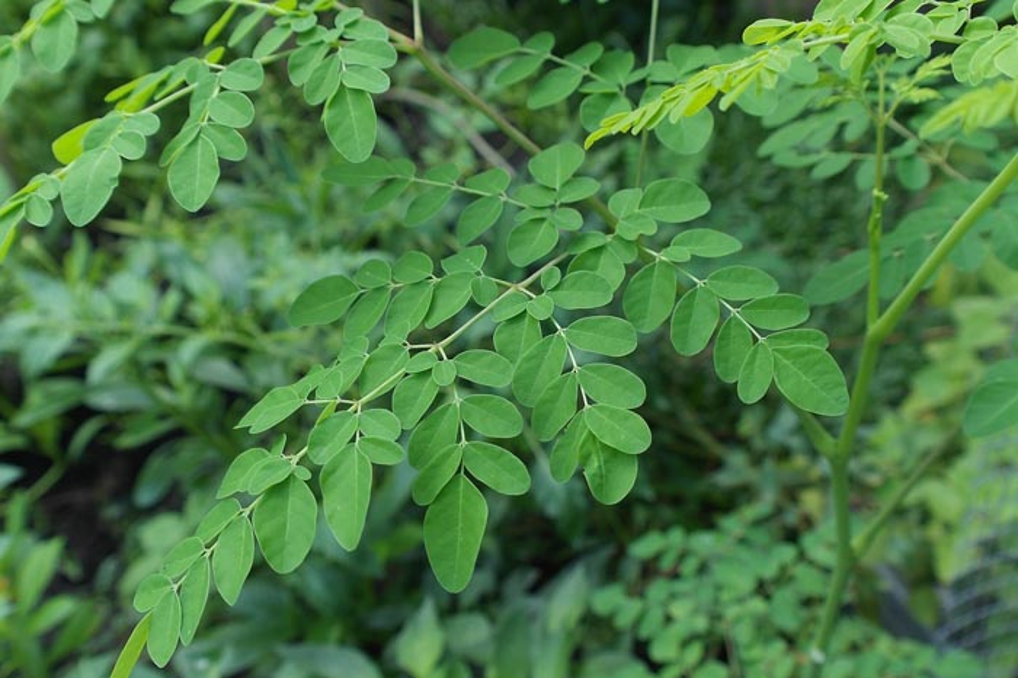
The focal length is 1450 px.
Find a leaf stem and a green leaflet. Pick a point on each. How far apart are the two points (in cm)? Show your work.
Leaf stem: at (876, 211), depth: about 31.5 cm
Green leaflet: at (455, 533), depth: about 27.8 cm
Offset in the image plane: about 11.1 cm
Depth offset = 31.5 - 27.8 = 3.7 cm
Straight-line distance = sqrt(offset in the image plane^2 + depth offset^2) = sqrt(11.1^2 + 3.7^2) = 11.7 cm
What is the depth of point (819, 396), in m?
0.29
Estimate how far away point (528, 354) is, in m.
0.29
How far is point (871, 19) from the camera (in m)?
0.27
